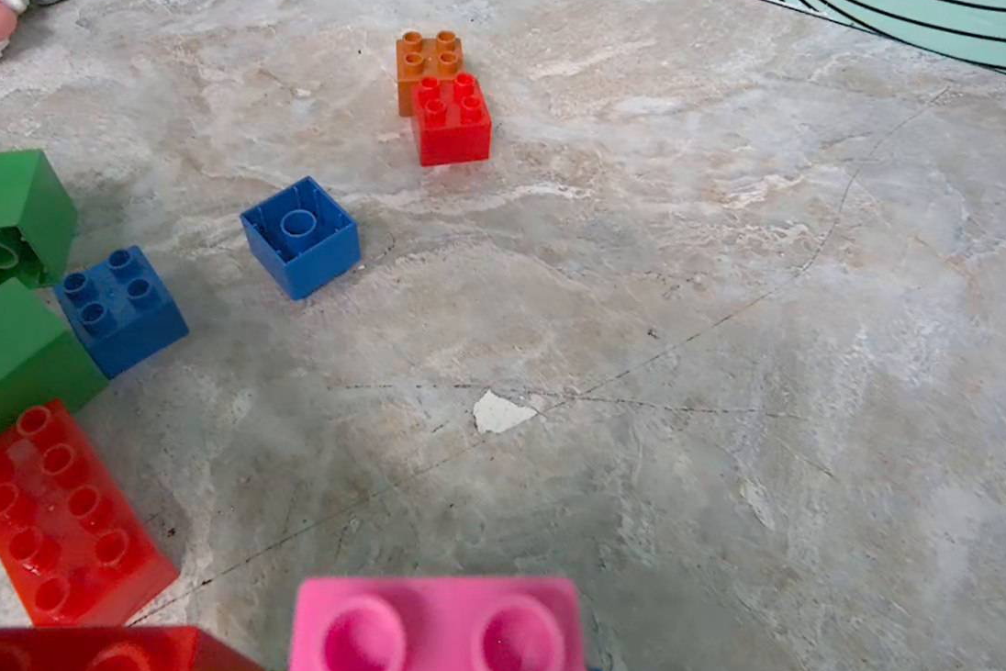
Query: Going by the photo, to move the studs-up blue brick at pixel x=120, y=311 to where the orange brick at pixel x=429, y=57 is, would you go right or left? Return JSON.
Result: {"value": "right"}
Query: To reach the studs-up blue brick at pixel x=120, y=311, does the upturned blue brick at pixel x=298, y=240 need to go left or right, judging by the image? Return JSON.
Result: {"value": "left"}
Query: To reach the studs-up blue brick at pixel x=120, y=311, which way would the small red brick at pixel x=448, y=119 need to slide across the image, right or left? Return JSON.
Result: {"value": "left"}
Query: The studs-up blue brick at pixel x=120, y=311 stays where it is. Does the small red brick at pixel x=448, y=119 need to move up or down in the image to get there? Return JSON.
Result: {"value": "down"}
